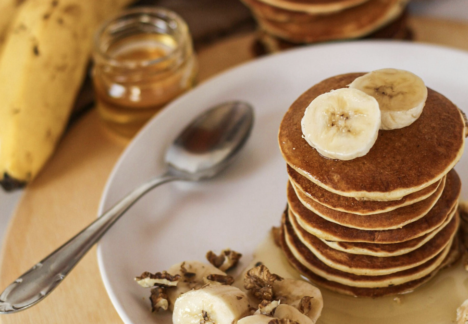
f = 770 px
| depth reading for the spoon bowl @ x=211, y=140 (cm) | 37.1 |
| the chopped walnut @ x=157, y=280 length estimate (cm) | 1.7 |
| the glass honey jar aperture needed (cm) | 5.5 |
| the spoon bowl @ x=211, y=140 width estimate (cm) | 2.7 |
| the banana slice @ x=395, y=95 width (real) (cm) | 2.5 |
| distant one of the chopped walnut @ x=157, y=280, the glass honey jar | glass honey jar |
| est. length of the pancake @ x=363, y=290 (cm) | 6.6 |
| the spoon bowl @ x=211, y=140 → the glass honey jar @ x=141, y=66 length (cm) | 5.3 |
